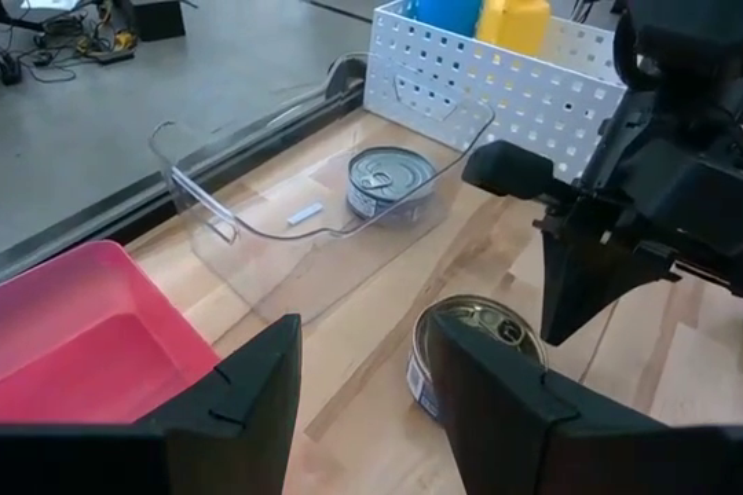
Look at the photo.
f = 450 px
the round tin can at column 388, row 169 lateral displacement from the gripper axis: Right 4.8 centimeters
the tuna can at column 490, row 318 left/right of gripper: Right
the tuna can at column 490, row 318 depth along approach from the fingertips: 14.6 centimeters
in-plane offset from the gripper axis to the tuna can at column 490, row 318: Right 8.9 centimeters / down 7.6 centimeters
